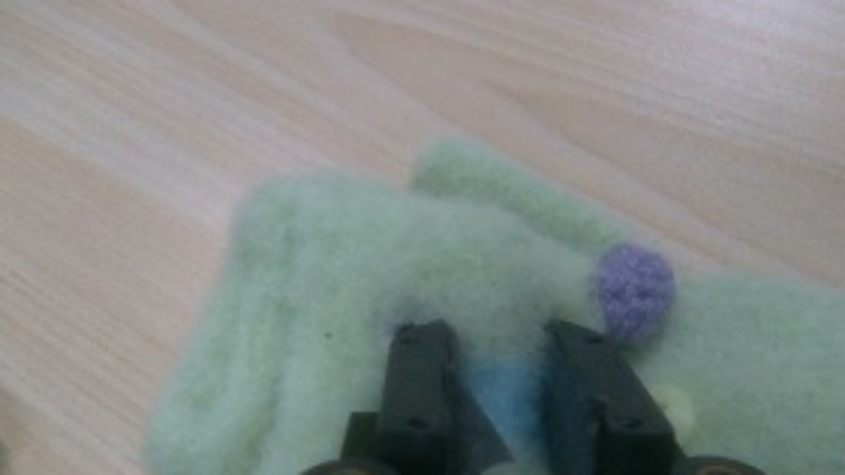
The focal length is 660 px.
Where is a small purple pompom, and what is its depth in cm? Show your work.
Position in the image: (636, 311)
Edges: (596, 293), (675, 293)
Size in the image = 675 - 596 = 79 px
Real size ≈ 1.2 cm
Distance = focal length · real size / size in the image = 660 · 1.2 / 79 = 10.0 cm
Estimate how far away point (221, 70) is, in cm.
17.2
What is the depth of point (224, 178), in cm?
15.6
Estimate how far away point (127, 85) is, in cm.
17.4
